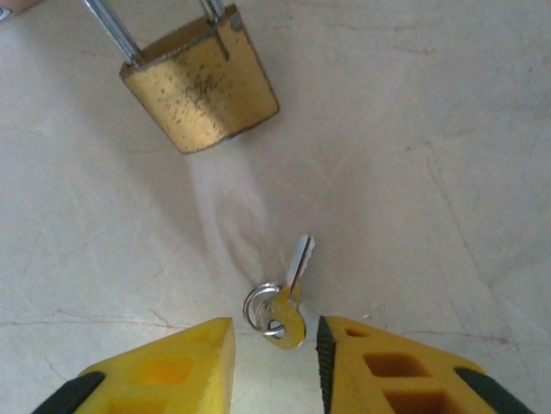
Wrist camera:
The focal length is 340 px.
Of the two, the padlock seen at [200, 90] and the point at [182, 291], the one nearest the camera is the padlock seen at [200, 90].
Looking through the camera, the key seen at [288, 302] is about 9.5cm away.
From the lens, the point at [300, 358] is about 10.0cm away.
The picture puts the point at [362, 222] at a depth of 9.4cm.
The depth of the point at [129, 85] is 7.6cm.
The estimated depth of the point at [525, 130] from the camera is 8.7cm.
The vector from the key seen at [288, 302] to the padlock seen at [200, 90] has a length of 6.0cm.
